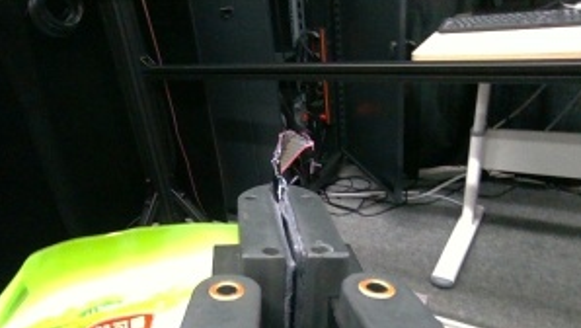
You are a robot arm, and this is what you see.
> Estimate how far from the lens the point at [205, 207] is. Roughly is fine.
164 cm
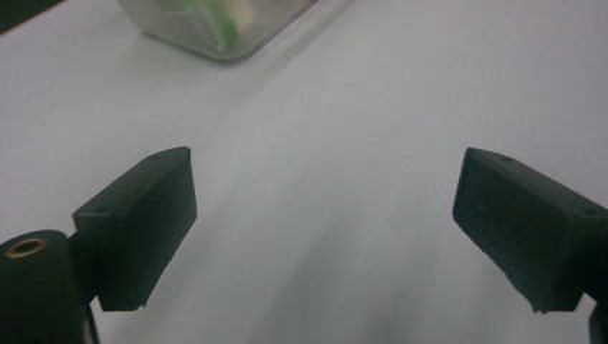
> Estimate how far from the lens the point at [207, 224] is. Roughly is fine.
15 cm
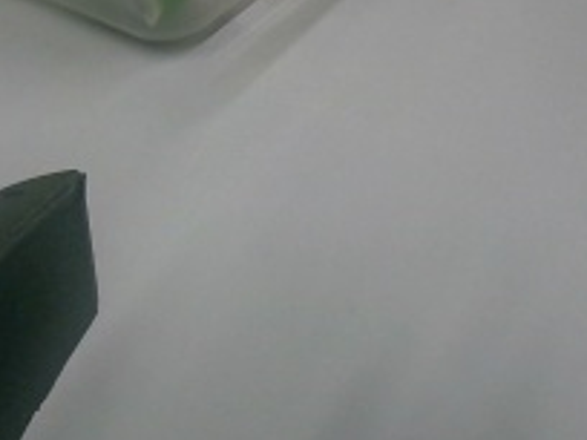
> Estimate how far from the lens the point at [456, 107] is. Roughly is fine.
21 cm
